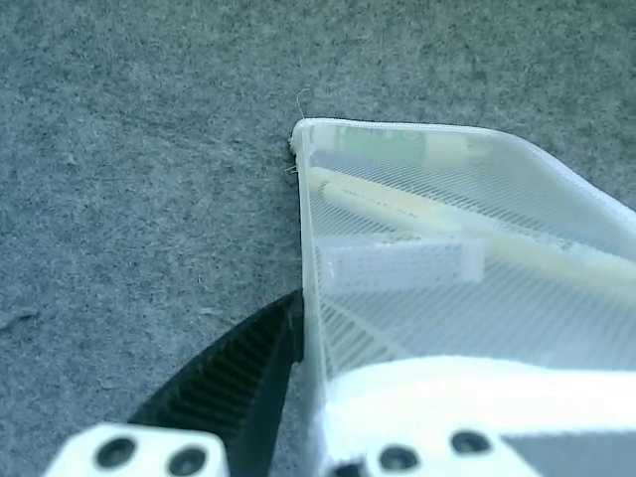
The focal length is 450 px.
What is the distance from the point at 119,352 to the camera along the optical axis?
26.2 centimetres

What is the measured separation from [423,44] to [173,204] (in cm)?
16.2

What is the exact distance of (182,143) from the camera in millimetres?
249

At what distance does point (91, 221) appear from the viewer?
0.25m

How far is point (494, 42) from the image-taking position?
0.794ft

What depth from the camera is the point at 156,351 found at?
261 mm

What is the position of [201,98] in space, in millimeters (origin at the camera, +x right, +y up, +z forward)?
(-63, 76, 247)

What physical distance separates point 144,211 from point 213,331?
3.09 inches

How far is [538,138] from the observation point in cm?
24.6

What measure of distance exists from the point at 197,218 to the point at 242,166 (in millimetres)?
39

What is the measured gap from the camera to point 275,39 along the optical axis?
0.798 feet

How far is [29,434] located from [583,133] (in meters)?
0.36

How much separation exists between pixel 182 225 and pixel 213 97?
0.07 meters

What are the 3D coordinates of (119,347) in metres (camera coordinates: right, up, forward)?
(-0.114, -0.064, 0.262)

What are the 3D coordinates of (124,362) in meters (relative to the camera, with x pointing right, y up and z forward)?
(-0.112, -0.073, 0.262)

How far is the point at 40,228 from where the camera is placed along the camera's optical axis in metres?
0.26

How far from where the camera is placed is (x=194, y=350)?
261mm

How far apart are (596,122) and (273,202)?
18.2 cm
